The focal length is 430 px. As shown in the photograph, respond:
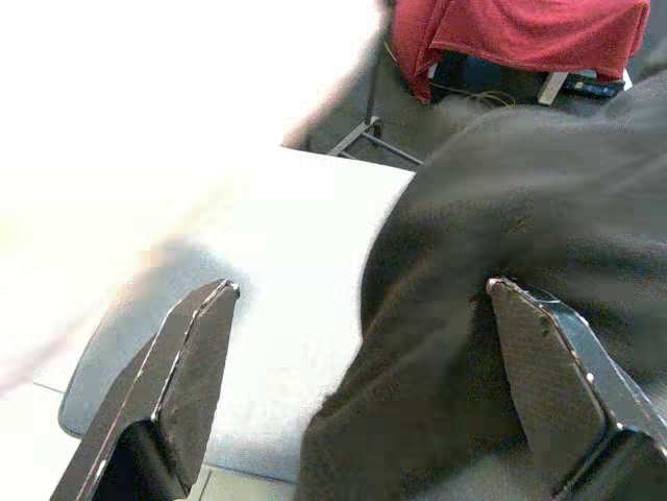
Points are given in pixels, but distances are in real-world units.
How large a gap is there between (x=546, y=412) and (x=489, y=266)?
0.044 meters

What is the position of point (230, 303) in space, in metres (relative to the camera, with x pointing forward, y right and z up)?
(0.105, -0.027, -0.013)

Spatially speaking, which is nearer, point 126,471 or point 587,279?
point 126,471

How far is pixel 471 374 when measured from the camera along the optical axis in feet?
0.353

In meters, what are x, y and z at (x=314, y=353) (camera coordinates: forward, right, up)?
(0.444, -0.025, -0.109)

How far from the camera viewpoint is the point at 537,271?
0.352 ft

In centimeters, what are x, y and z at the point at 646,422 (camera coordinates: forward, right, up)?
(6.3, 4.7, -2.6)

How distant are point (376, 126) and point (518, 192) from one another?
1011 mm

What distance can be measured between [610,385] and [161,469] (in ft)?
0.250

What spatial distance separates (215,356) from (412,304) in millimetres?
60

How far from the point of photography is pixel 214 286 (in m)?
0.102

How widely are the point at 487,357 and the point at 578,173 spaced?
0.197ft

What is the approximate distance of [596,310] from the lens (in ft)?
0.334

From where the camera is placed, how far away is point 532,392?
8.6 centimetres

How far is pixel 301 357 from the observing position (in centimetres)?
44.4

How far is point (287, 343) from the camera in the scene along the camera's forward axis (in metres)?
0.464

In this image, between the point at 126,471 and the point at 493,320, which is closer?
the point at 126,471

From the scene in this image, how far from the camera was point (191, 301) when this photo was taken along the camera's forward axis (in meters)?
0.093

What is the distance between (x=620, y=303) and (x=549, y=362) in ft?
0.116

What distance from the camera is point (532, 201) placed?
0.119 m

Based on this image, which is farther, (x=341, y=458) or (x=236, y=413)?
(x=236, y=413)

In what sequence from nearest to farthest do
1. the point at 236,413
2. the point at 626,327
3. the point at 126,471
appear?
the point at 126,471, the point at 626,327, the point at 236,413

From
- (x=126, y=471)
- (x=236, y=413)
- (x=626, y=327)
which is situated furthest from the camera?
(x=236, y=413)
